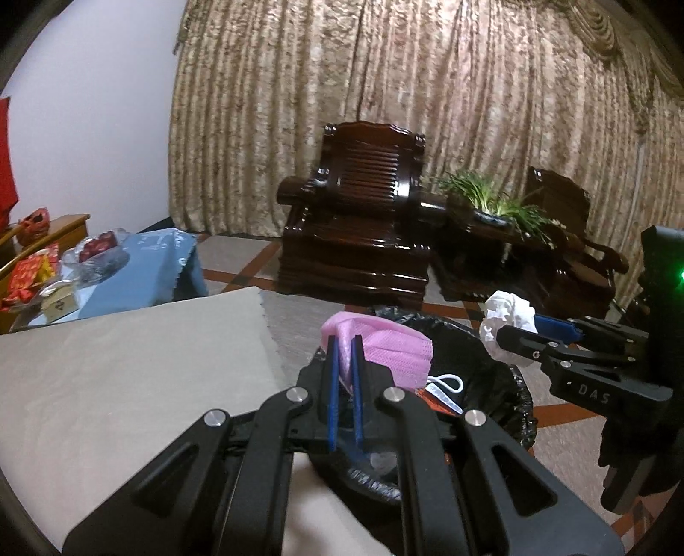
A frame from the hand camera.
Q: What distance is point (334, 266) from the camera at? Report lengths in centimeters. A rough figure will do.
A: approximately 134 centimetres
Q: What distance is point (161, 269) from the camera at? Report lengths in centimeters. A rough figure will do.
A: approximately 63 centimetres
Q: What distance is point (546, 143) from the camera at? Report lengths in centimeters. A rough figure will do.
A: approximately 145 centimetres
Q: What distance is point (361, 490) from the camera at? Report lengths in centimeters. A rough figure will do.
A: approximately 21 centimetres
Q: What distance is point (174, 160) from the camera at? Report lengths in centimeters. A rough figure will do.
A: approximately 193 centimetres
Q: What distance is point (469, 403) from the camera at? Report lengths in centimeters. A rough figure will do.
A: approximately 39 centimetres
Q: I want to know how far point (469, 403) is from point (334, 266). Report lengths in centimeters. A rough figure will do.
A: approximately 103 centimetres
